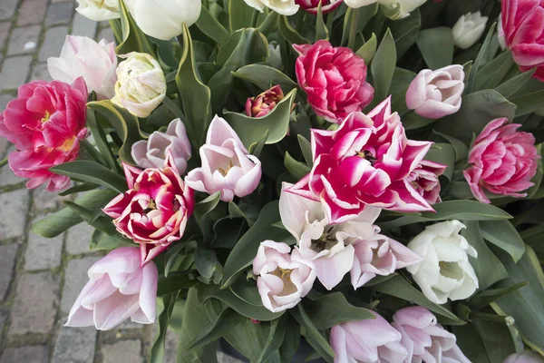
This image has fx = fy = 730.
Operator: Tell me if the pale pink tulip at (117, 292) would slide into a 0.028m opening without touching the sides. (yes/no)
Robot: no
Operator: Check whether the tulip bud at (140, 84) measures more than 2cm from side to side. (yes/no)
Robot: yes
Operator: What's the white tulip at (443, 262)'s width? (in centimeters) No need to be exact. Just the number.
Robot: 6
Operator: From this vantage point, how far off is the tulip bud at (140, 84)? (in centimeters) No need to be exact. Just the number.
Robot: 59
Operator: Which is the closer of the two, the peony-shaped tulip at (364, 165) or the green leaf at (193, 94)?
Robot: peony-shaped tulip
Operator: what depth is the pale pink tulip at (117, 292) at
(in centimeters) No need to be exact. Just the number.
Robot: 60
